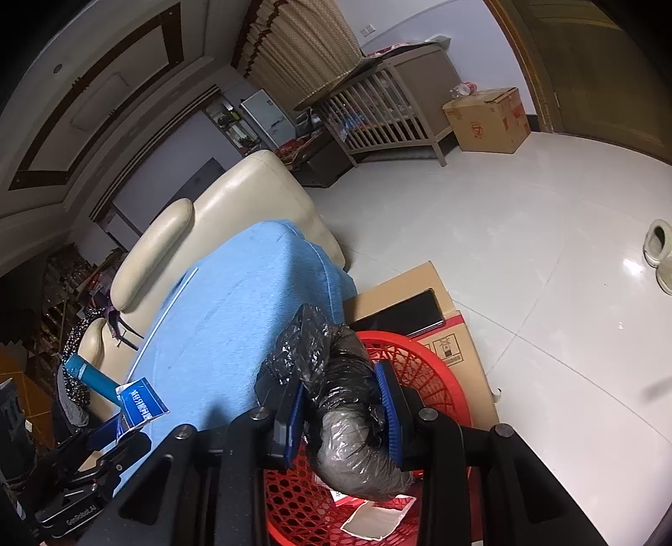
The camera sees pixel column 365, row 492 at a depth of 3.0 in.
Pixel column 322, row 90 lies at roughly 63.0 in from the camera.
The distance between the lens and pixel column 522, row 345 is 24.9 in.
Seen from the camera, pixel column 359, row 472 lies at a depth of 3.0 in.
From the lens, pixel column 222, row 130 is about 143.8 in away.
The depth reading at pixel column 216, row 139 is 143.5 in.
